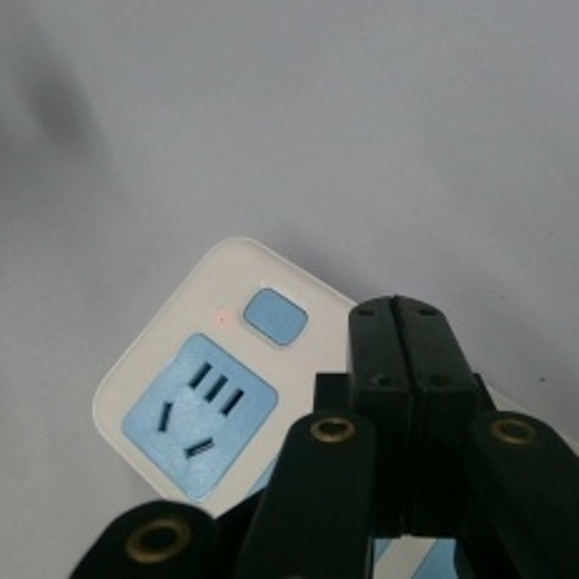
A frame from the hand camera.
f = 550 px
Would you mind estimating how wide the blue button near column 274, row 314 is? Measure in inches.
Approx. 0.5 inches
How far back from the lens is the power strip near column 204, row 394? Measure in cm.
Approx. 14.7 centimeters
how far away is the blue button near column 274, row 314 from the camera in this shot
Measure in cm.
Approx. 15.2 centimeters
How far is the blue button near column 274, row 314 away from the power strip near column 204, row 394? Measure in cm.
Approx. 2.9 centimeters
